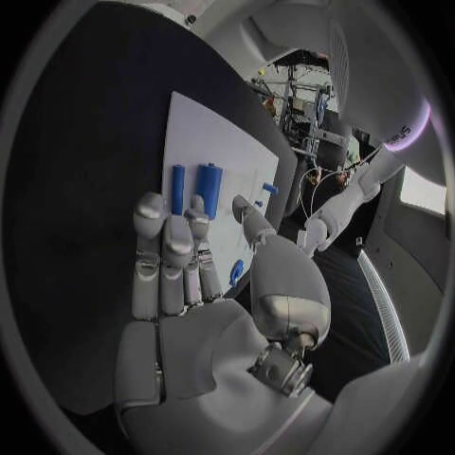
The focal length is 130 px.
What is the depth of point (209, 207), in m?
0.172
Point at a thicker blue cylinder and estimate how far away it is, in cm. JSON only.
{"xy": [209, 189], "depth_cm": 16.3}
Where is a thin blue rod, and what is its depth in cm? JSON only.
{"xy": [177, 189], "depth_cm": 13.6}
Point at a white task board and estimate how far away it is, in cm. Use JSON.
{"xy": [199, 127], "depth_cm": 14.6}
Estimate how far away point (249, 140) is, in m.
0.237
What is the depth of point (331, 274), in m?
1.432
